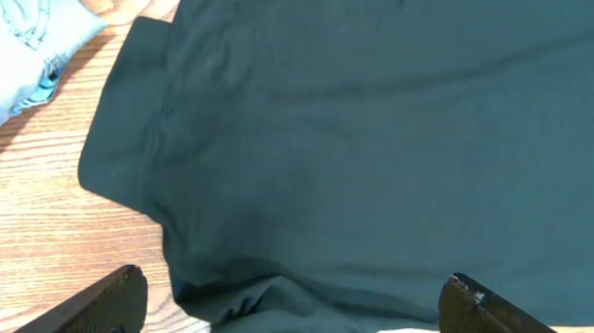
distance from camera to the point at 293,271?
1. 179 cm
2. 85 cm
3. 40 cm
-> 3. 40 cm
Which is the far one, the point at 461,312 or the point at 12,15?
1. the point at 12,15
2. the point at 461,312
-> 1. the point at 12,15
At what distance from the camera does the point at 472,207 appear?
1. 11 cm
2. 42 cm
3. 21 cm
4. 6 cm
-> 2. 42 cm
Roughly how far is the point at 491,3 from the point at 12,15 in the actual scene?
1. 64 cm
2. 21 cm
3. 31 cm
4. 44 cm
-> 4. 44 cm
